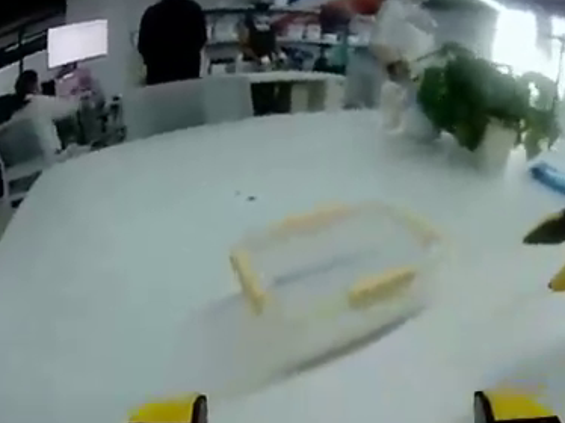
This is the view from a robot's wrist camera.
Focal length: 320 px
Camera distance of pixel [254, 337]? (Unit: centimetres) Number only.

26.7

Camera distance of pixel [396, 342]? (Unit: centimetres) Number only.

25.1

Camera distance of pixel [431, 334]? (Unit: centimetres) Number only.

25.4

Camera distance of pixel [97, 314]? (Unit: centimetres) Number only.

29.3

